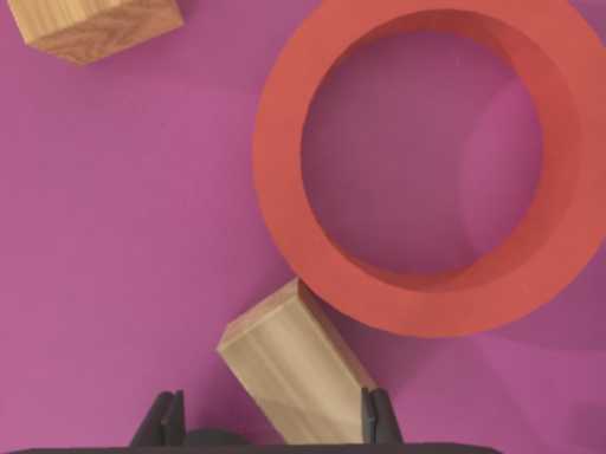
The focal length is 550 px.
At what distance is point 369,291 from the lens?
0.153 meters

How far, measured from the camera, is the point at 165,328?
179 mm

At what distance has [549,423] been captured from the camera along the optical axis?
18.3 cm

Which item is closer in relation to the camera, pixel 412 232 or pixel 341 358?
pixel 341 358

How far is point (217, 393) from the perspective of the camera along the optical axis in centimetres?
18.2

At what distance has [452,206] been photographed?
0.572 ft

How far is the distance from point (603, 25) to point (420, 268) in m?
0.092

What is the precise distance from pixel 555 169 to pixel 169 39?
12.2cm

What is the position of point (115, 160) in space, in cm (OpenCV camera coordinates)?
(-5.9, -2.1, 17.3)

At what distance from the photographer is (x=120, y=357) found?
180mm

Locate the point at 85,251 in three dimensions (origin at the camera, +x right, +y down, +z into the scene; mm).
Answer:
(-69, 8, 176)

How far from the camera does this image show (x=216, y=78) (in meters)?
0.170

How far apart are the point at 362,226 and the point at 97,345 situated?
3.71 inches

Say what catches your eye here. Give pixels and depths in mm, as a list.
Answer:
- block [297,368]: 155 mm

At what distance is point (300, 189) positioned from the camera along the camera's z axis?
0.491 feet

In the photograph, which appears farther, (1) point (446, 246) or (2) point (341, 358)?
(1) point (446, 246)

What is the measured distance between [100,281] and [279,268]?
58 millimetres
